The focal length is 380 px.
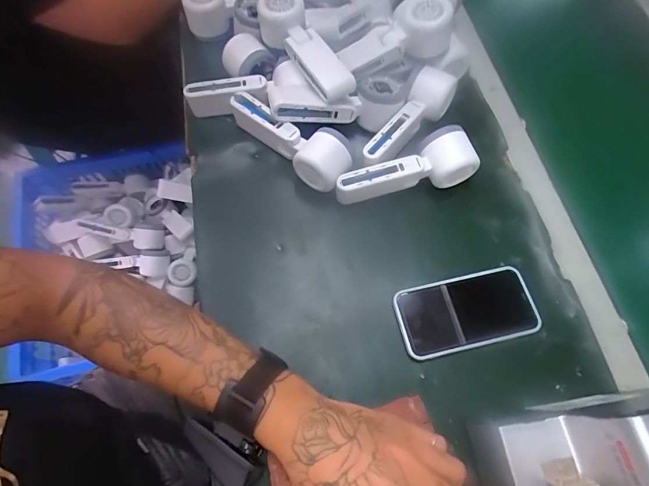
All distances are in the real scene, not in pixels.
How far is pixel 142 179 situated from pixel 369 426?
74.1 cm

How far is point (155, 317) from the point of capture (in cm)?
30.9

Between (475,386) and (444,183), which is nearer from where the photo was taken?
(475,386)

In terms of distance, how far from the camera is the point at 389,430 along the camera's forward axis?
0.286 meters

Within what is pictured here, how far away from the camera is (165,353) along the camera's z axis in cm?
29.9

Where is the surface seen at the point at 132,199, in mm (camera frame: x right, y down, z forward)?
(-419, -95, 825)

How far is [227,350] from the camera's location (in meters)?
0.311

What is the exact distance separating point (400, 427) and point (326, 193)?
10.49 inches

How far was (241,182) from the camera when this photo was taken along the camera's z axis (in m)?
0.436

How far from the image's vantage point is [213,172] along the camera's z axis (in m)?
0.437

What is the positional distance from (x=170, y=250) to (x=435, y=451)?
0.652m

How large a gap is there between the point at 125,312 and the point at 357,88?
0.353 metres

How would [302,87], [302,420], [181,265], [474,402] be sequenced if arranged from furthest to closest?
1. [181,265]
2. [302,87]
3. [474,402]
4. [302,420]

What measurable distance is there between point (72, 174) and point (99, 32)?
37.8cm

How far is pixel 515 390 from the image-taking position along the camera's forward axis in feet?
1.244

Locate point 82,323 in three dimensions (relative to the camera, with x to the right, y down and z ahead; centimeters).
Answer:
(-19.3, 6.4, 30.3)

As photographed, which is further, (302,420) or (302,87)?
(302,87)

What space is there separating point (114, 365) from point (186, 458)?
244 mm

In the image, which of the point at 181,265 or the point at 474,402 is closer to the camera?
the point at 474,402

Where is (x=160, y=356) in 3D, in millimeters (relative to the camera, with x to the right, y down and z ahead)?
(-129, 89, 299)

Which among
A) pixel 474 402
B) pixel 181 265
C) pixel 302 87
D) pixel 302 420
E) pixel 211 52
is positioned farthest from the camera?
pixel 181 265

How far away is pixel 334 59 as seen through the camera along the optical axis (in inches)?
17.08

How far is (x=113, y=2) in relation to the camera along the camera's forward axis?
424mm
